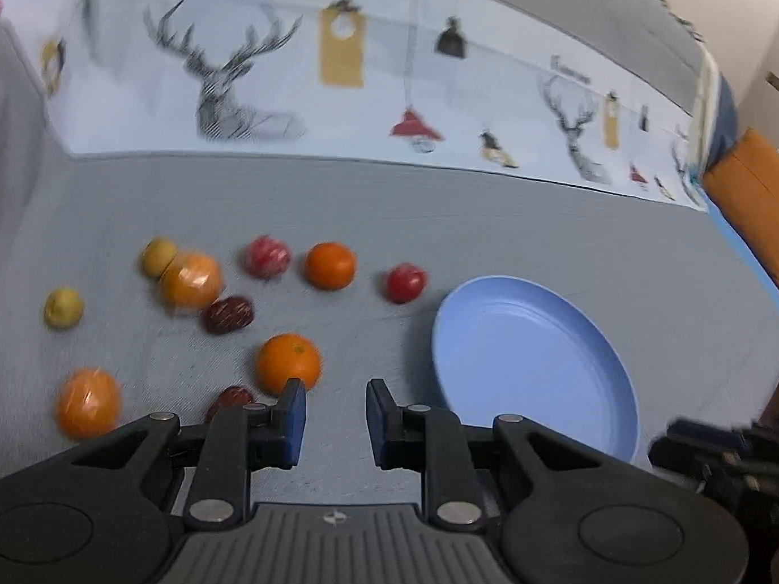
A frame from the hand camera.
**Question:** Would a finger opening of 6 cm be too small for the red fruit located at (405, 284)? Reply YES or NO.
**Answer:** NO

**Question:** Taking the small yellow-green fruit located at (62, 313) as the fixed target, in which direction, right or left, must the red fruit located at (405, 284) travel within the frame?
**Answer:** left

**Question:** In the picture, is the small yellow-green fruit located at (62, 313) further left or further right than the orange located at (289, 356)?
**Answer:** left

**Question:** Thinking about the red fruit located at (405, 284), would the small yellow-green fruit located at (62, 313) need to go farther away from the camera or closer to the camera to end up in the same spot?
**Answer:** farther

